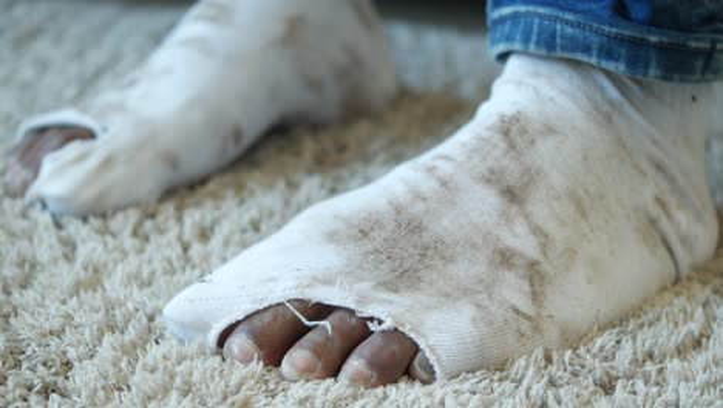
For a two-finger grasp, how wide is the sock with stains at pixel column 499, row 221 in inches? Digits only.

3.4

